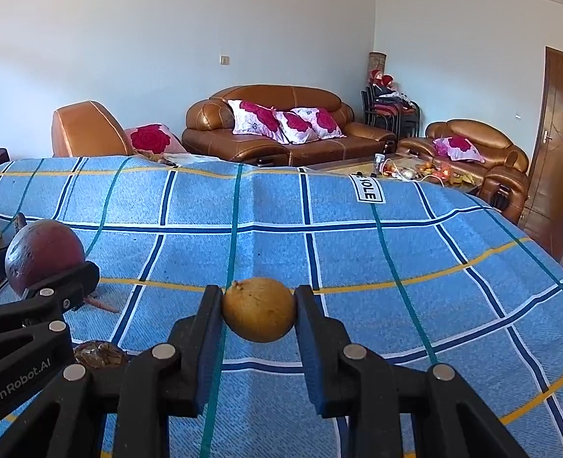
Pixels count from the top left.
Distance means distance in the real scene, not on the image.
the spot at pixel [184, 57] to the spot at pixel [110, 144] dist ... 1669 millimetres.
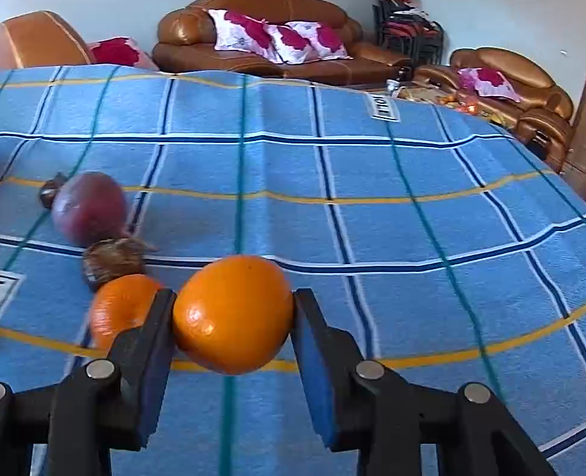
the spot at pixel [458, 26] to the spot at pixel [284, 21] dist ... 2090 millimetres.
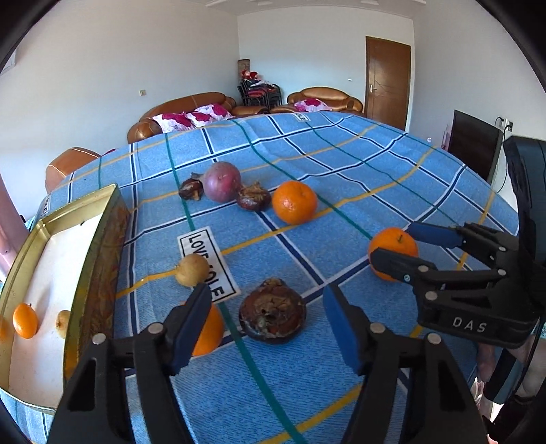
the spot at pixel [208, 89] to the spot at pixel [159, 319] dist ... 3868 millimetres.
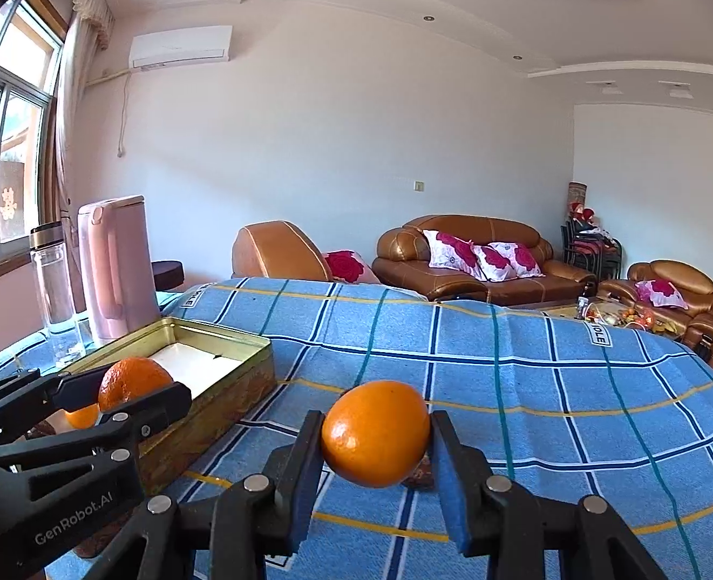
the spot at pixel [150, 180] to the spot at pixel [350, 446] dist ... 2661 millimetres.
